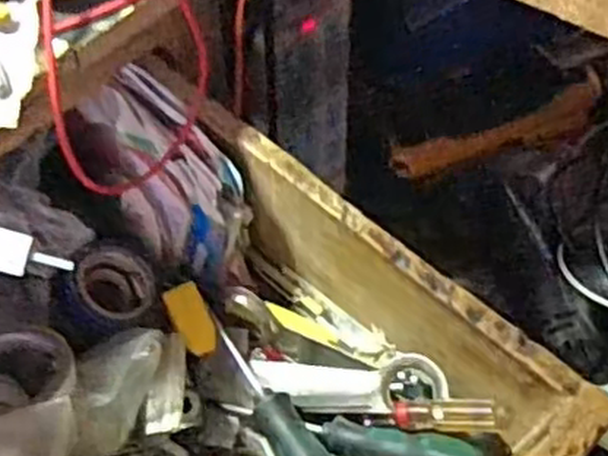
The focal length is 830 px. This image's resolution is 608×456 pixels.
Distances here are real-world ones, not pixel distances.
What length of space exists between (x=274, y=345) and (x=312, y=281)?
0.043m

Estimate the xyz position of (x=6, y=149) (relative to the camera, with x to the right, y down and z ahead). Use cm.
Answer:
(-15.8, -4.1, 41.9)

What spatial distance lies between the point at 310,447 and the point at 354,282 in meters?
0.090

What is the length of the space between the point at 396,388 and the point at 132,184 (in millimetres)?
186

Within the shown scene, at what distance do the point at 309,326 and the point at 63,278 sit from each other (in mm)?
141

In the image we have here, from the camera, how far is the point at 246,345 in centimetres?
47.0

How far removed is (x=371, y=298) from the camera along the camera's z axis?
44.8cm

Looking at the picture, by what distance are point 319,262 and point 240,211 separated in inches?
2.04

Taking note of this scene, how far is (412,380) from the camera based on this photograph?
0.436m

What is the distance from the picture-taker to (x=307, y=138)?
2.016 ft

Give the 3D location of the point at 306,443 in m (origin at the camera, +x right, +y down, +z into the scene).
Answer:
(-0.001, 0.107, 0.418)

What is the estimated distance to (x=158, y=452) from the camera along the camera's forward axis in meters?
0.456

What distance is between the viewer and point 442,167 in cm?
75.8

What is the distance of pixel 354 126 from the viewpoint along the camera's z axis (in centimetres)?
74.3

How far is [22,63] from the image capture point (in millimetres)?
347

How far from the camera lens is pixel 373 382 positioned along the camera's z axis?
0.442m

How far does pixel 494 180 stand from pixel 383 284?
34.4 centimetres

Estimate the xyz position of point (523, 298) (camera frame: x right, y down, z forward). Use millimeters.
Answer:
(168, 55, 686)
